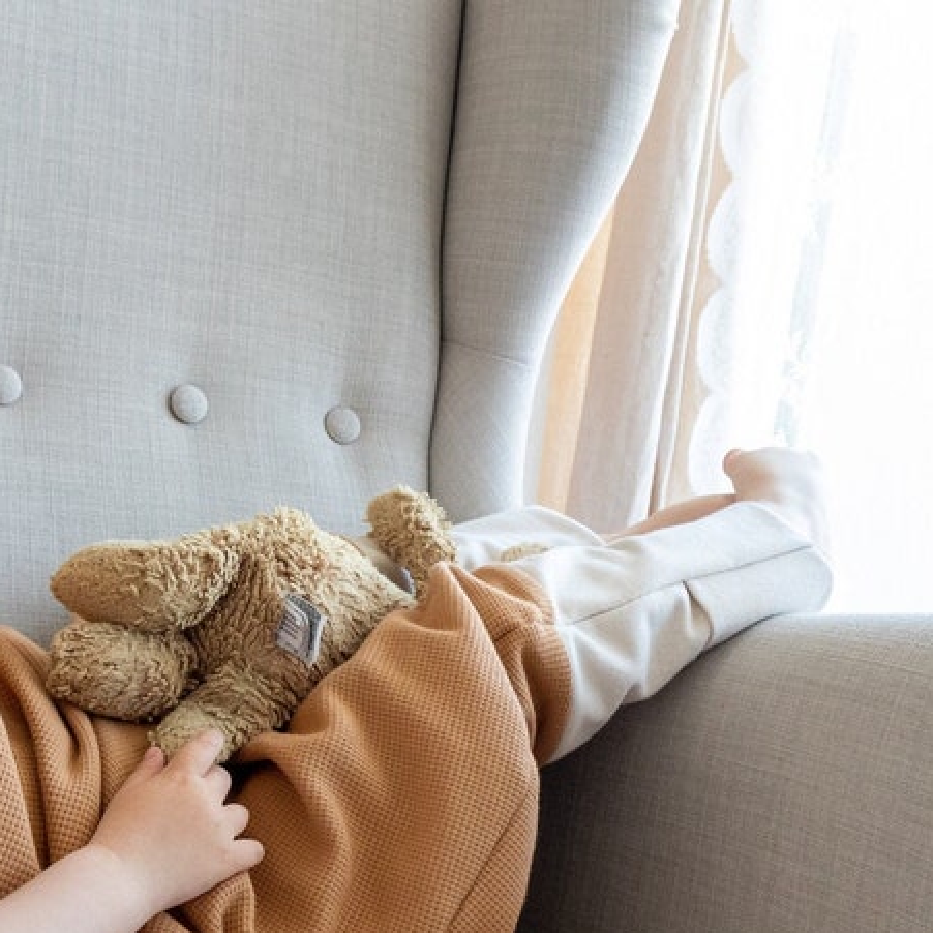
Operator: Tell me the distance between the sofa armrest seen at (791, 874) and the stuffed teddy bear seen at (234, 615).
Robot: 1.0 ft
Operator: For point (294, 44) and point (410, 758), whose distance to the camera is larger?
Robot: Point (294, 44)
Operator: For this image, determine the depth of the stuffed teddy bear seen at (234, 615).
Robot: 4.1 ft
Operator: Distance of the sofa armrest seen at (791, 874) from the lens?
Robot: 3.9 ft
Operator: Could you tell me how far apart point (294, 44) and point (410, 758) really are?
Robot: 1.7 ft
Operator: Point (334, 754): less than 8 ft from camera?
Robot: Yes
